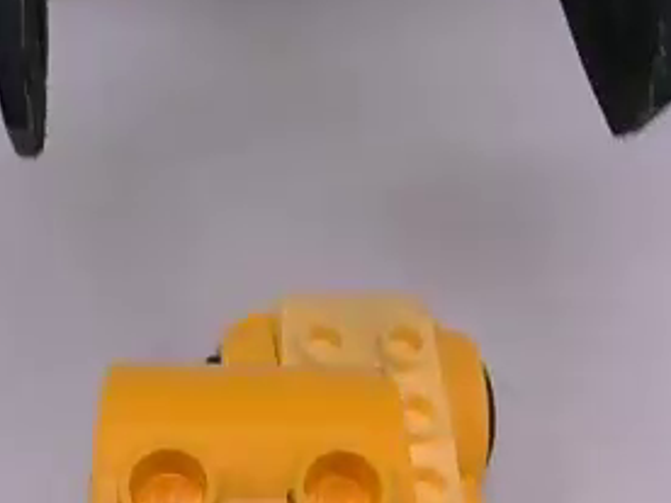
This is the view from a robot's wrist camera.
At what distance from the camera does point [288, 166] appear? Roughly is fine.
roughly 278 mm

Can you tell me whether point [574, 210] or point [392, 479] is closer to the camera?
point [392, 479]

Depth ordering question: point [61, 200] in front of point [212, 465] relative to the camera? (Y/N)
N

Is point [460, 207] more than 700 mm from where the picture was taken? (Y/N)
N

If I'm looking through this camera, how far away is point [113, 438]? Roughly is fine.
roughly 93 mm

